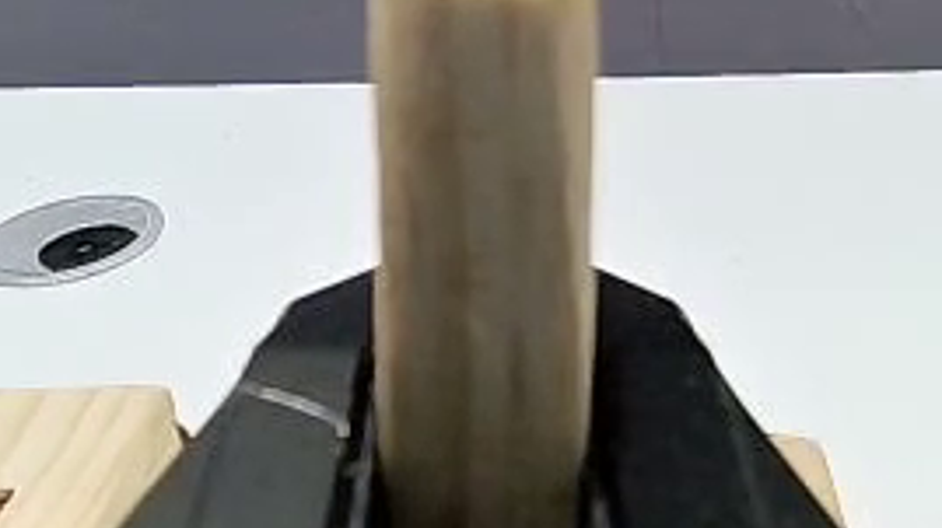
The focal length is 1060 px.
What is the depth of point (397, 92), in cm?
6.2
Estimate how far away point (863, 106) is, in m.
0.346
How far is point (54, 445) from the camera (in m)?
0.190
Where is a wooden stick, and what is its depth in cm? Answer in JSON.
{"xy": [488, 117], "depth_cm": 6.2}
